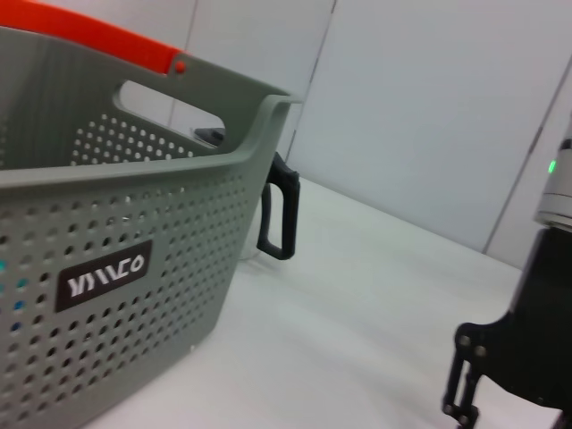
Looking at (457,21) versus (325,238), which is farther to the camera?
(457,21)

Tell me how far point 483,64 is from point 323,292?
517 millimetres

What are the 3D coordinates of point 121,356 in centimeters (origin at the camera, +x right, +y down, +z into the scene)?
(-8.6, 7.5, 29.6)

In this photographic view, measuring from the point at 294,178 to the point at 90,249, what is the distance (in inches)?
12.55

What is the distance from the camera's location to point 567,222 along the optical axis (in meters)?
0.290

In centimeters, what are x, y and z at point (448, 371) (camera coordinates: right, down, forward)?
(15.1, 13.8, 49.5)

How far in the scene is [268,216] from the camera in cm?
56.0

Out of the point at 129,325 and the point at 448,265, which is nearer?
the point at 129,325

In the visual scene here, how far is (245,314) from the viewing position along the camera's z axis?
18.74 inches

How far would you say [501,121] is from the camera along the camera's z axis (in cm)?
87.0

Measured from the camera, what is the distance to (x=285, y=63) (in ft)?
2.904

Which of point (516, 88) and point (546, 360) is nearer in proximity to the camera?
point (546, 360)

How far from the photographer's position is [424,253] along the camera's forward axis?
81.5cm

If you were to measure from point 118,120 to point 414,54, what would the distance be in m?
0.601

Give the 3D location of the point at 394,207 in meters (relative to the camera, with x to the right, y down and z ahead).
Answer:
(0.204, -0.019, 0.973)

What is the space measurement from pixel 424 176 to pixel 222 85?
0.596 m

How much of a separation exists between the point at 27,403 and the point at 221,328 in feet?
0.676

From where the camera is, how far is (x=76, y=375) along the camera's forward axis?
269 millimetres

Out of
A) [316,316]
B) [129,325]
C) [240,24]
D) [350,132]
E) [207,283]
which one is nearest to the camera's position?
[129,325]

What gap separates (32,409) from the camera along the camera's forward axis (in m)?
0.250

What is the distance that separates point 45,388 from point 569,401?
0.879ft

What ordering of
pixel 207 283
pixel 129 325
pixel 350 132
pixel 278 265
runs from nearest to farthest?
pixel 129 325
pixel 207 283
pixel 278 265
pixel 350 132

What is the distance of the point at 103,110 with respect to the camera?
473 millimetres
